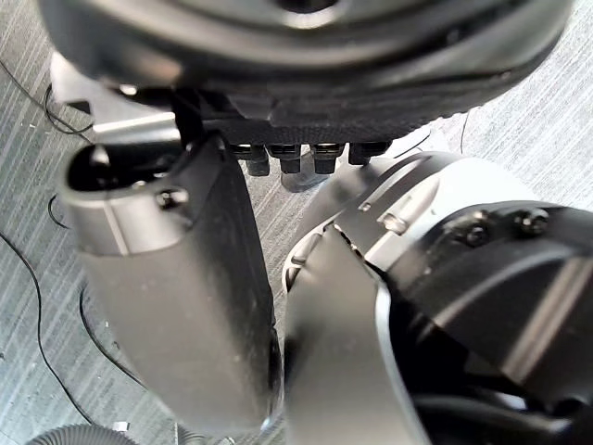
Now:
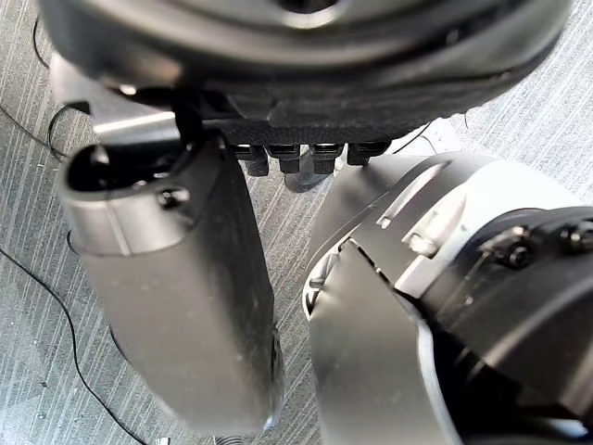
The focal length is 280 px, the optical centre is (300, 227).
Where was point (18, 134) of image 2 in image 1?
[13, 91]
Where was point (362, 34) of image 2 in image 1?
on the gripper
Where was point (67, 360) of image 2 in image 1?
[29, 332]
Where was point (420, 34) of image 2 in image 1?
on the gripper
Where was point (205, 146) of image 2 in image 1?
on the gripper
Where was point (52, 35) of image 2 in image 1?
on the gripper
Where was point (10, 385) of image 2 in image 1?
out of view
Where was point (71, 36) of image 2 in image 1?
on the gripper
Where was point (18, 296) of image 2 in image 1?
out of view
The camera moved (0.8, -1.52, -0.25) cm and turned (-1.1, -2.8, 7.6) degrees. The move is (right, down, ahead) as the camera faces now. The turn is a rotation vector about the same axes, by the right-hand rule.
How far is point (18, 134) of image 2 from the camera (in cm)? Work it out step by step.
Match in image 1: (13, 91)
Lens distortion: small
With the camera's turn undone = (13, 91) rotated by (1.1, 2.8, -7.6) degrees = (23, 128)
Shift in y = 128 - 134 = -6 px, too small to triangulate
Depth by eye ≈ 63.8 cm
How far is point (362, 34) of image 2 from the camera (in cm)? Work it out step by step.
Match in image 1: it moves with the camera, so can't triangulate
Depth by eye ≈ 4.1 cm
